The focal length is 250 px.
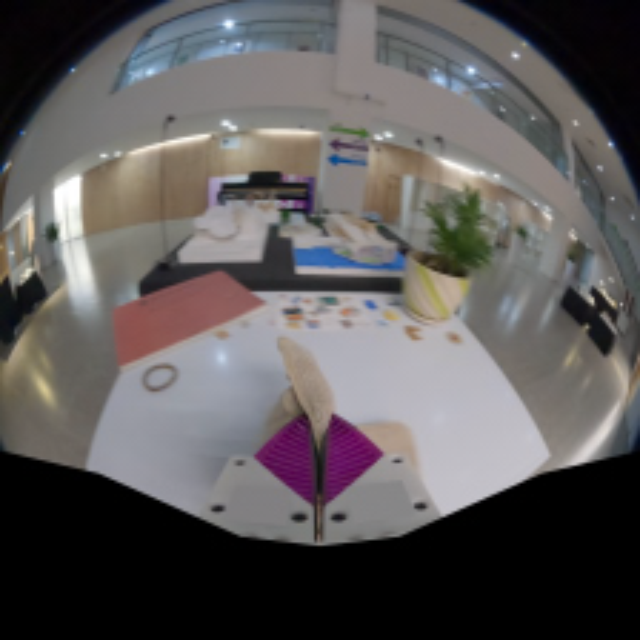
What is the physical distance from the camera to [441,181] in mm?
5099

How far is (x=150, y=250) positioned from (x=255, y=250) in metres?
3.482

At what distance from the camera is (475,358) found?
0.498 metres

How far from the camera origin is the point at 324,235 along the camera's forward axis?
1.302 metres

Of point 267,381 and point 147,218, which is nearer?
point 267,381

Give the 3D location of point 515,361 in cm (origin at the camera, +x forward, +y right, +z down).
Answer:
(177.0, 182.4, 39.5)

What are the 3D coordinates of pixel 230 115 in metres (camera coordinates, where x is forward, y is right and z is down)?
(2.627, -1.380, -3.102)

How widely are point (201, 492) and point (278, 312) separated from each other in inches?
16.66

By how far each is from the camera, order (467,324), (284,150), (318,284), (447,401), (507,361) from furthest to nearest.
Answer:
(284,150) → (467,324) → (507,361) → (318,284) → (447,401)

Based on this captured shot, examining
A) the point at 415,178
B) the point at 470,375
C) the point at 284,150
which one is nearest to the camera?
the point at 470,375

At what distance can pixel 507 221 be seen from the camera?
5.410 m

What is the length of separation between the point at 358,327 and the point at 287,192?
351.3cm

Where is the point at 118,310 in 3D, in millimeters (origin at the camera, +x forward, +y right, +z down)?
(506, -544, -25)

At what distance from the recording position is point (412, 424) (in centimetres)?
35.3

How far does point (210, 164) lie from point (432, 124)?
4.536 m

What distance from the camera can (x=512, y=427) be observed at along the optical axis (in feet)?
1.084

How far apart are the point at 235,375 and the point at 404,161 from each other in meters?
6.216

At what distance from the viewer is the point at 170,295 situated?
58.7 centimetres

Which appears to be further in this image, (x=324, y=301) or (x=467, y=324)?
(x=467, y=324)

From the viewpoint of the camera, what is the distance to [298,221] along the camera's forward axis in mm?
1424

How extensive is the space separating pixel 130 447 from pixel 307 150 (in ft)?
18.946

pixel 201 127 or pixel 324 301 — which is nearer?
pixel 324 301

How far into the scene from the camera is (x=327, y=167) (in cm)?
304.4
